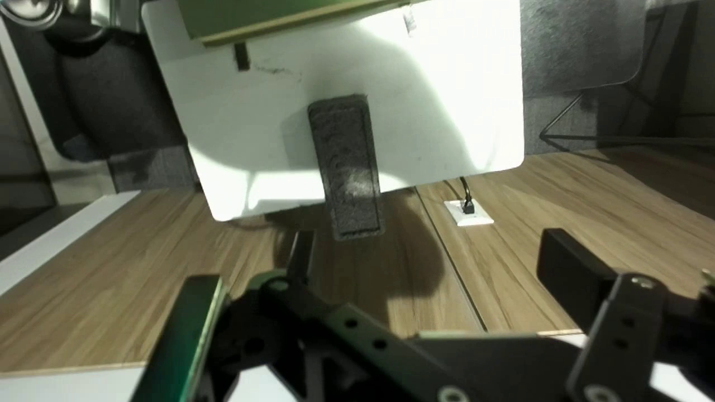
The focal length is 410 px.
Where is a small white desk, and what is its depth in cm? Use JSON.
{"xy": [246, 123], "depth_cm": 36.4}
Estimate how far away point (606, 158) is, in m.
1.34
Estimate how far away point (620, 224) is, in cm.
90.6
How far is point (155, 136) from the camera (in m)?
0.41
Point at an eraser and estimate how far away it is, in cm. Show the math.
Pixel: (346, 167)
Edges: (336, 97), (359, 238)
Span in the image = sqrt((359 - 336)^2 + (238 - 97)^2) = 143 px
Real span: about 12.5 cm
Distance from the camera = focal length * real span / span in the image = 410 * 12.5 / 143 = 35.8 cm
